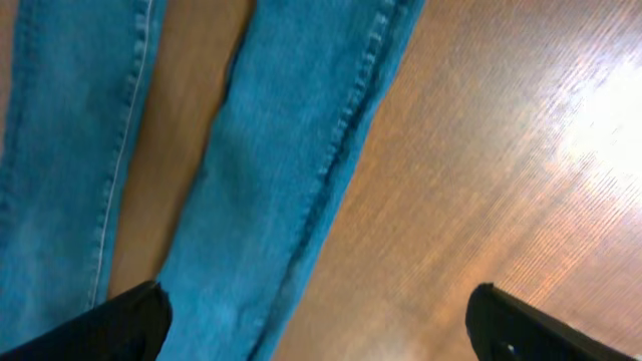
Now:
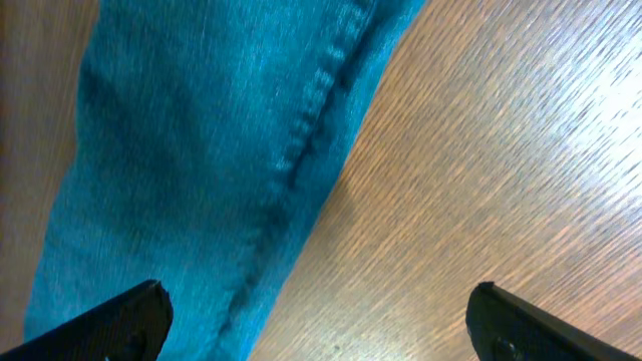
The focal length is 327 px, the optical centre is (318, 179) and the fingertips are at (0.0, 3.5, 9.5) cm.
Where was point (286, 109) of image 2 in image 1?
[322, 140]
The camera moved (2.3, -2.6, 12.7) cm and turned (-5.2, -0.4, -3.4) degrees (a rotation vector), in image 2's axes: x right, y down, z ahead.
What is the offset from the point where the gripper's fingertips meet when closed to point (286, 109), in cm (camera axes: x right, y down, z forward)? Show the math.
Same point in image 1: (322, 140)
Lens distortion: small
Without the rotation = (322, 140) rotated by (5.2, 0.4, 3.4) degrees = (328, 110)
Shift in x = 328 - 286 = 42 px
Pixels from centre = 328 - 318 = 10 px
Depth = (focal length * move right - pixels from centre * move ahead) / shift = (327 * 2.3 - 10 * 12.7) / 42 = (752.1 - 127) / 42 = 625.1 / 42 = 14.9 cm
Right of the camera = (x - centre x) * depth / focal length = (286 - 318) * 14.9 / 327 = -1.5 cm
Down from the camera = (y - centre y) * depth / focal length = (109 - 179) * 14.9 / 327 = -3.2 cm
Offset = (right, down, depth) - fingertips = (-1.5, -3.2, 14.9) - (0.0, 3.5, 9.5) = (-1.5, -6.7, 5.4) cm
Between the fingers? no
